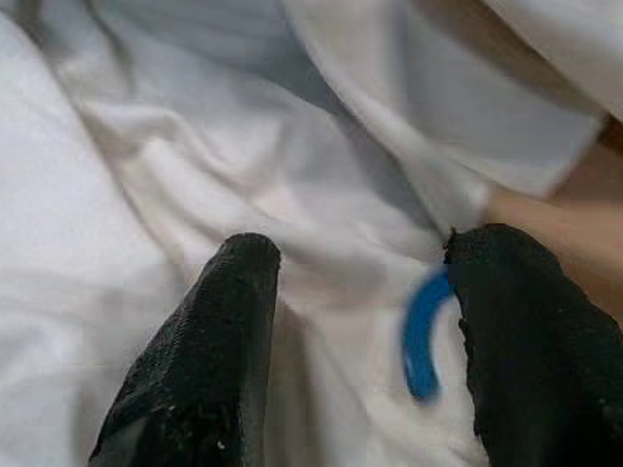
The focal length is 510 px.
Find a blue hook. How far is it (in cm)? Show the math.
Location: (423, 338)
Opposite edges: (415, 399), (430, 273)
Size in the image = sqrt((430 - 415)**2 + (399 - 273)**2) = 127 px
True size ~ 2.5 cm
Distance from the camera = focal length * true size / size in the image = 510 * 2.5 / 127 = 10.0 cm
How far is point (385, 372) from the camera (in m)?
0.100
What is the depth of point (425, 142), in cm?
10.3
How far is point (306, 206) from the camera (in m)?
0.119
